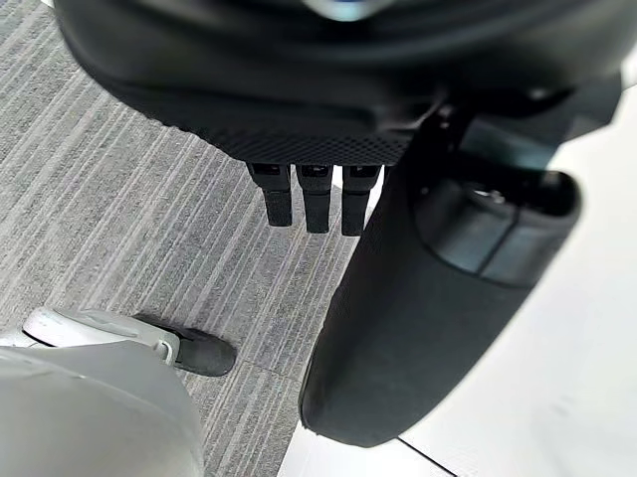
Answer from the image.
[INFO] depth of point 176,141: 57.2 cm
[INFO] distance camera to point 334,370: 7.2 cm
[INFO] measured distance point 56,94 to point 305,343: 63.8 cm
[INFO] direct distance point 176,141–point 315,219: 52.0 cm
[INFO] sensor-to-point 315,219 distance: 18.6 cm
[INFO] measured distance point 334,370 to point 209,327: 54.4 cm
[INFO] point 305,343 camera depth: 62.0 cm
